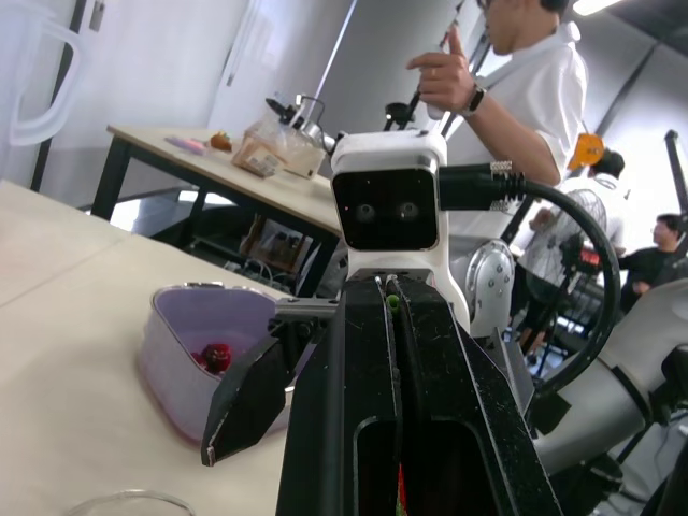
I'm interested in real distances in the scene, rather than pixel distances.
The estimated distance from the point at <553, 117> to the point at <627, 356> is 77.3 cm.
The distance from the camera to the point at <627, 356> is 28.8 cm.
distance from the point at <99, 436> to the point at <555, 180> is roughly 91.2 cm
